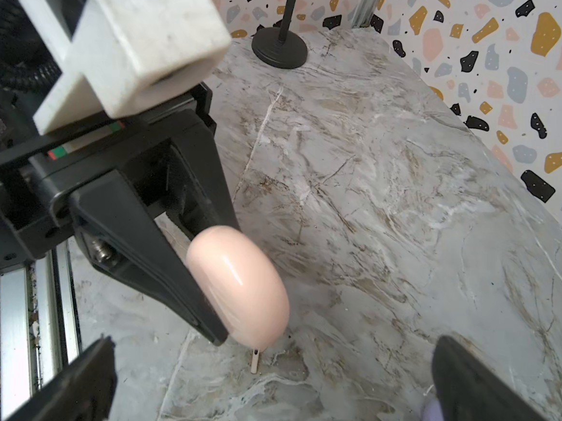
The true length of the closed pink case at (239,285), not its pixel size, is five centimetres.
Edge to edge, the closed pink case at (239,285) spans three centimetres.
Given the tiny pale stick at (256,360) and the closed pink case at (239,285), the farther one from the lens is the tiny pale stick.
